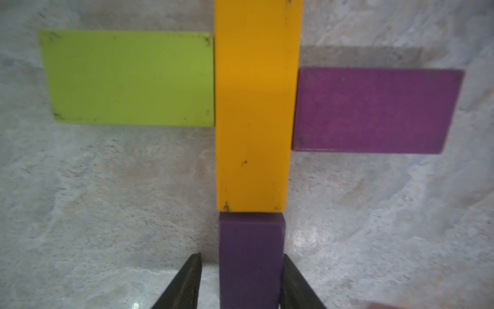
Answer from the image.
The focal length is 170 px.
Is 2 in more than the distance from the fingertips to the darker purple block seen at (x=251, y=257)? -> Yes.
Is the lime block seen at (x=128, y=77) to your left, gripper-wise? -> Yes.
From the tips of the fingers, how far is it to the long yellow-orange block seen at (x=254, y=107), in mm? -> 77 mm.
